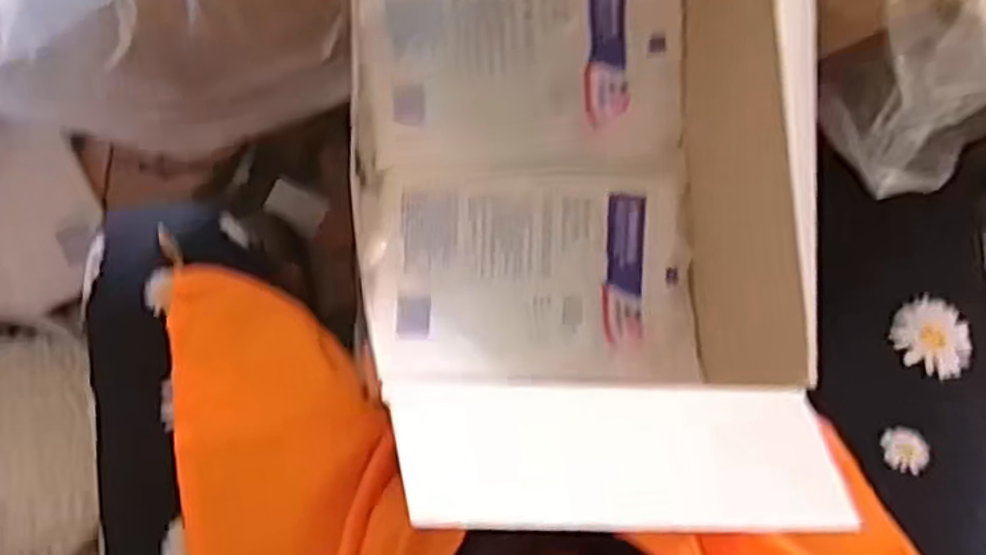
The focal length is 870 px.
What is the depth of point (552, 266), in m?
0.497
